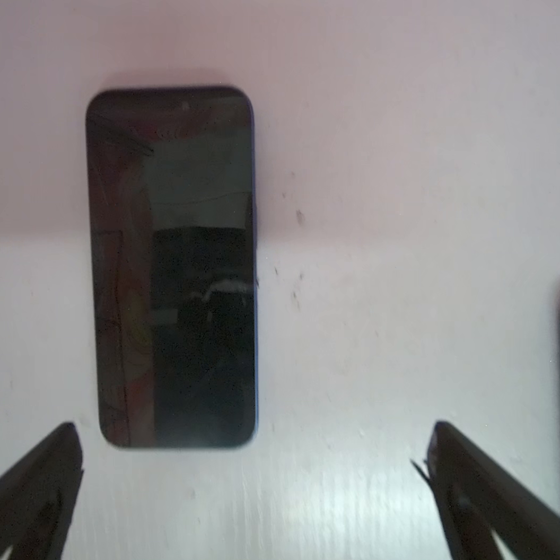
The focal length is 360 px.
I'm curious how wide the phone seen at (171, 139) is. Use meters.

approx. 0.069 m

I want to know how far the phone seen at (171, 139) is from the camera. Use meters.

approx. 0.147 m

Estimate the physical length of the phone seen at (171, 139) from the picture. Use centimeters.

approx. 14.3 cm

